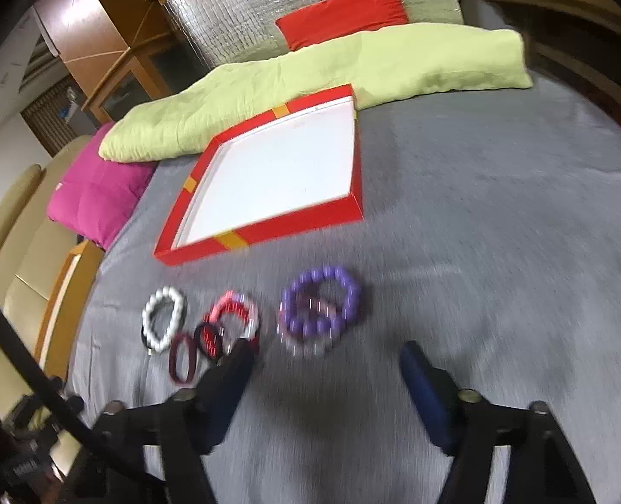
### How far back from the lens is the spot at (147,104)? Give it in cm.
51.4 cm.

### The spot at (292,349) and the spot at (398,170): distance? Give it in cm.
19.0 cm.

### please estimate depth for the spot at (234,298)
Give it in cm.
20.9 cm.

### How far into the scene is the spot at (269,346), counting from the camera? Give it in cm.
18.3 cm.

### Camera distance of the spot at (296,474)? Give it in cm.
12.3 cm.

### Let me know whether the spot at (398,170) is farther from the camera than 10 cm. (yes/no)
Yes.

